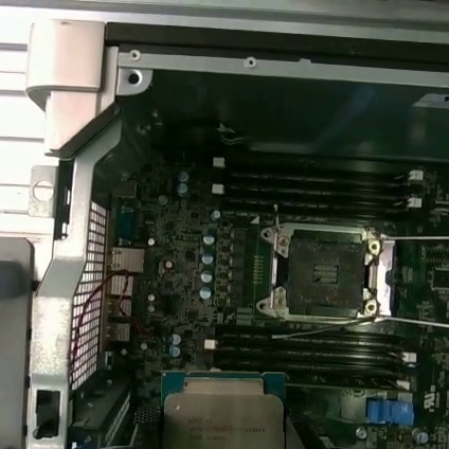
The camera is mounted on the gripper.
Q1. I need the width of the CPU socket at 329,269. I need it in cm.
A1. To grasp the CPU socket at 329,269, the gripper must open about 8.6 centimeters.

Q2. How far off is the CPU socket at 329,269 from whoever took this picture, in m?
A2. The CPU socket at 329,269 lies at roughly 0.324 meters from the camera.

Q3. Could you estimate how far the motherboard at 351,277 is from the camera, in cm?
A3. From the lens, the motherboard at 351,277 is about 32.3 centimeters away.

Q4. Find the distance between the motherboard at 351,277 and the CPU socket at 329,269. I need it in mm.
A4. Measured in 3D, the distance from the motherboard at 351,277 to the CPU socket at 329,269 is 17 millimeters.

